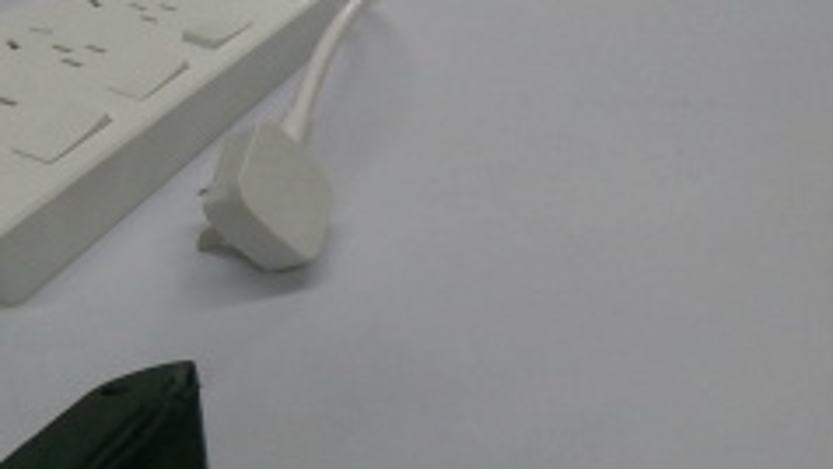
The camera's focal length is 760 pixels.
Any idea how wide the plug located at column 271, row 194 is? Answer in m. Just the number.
0.037

